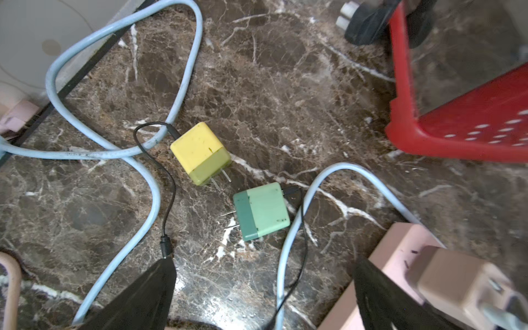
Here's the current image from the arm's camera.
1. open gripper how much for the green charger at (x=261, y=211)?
Roughly 46 mm
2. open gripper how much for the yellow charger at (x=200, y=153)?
Roughly 41 mm
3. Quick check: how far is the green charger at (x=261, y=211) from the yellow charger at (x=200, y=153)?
Roughly 77 mm
